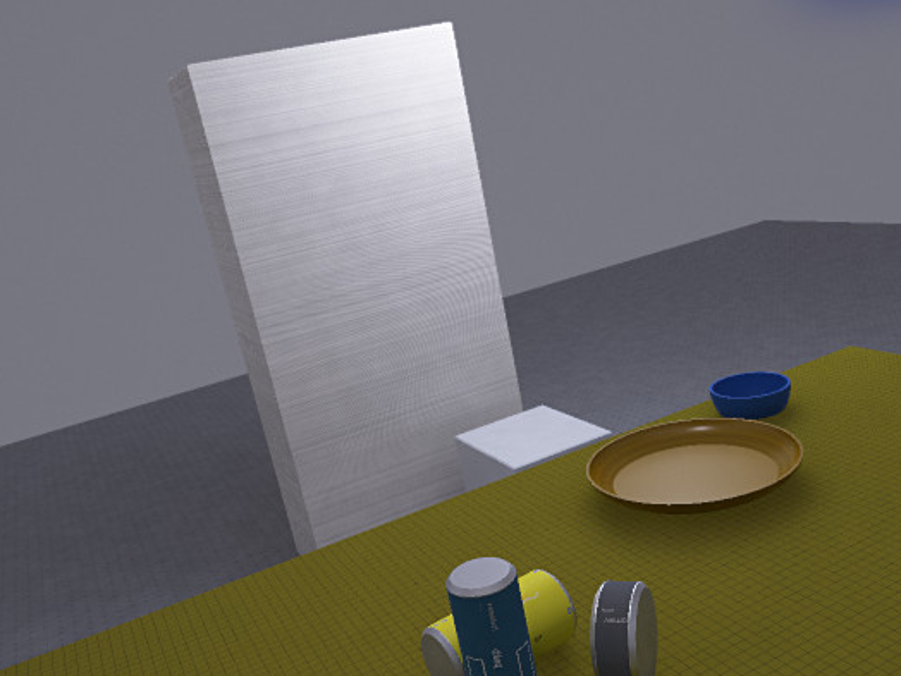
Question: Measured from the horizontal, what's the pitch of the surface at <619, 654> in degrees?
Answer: 74

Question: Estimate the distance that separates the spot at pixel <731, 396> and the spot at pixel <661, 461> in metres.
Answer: 0.229

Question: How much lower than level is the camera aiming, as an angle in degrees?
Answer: 13

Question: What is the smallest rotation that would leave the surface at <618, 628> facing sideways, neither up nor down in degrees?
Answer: 42

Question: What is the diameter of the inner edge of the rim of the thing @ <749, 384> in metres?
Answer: 0.098

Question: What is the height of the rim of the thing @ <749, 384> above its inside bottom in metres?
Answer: 0.030

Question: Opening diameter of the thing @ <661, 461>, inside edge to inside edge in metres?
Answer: 0.236

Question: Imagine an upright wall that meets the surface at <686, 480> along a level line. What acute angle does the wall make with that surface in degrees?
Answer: 90

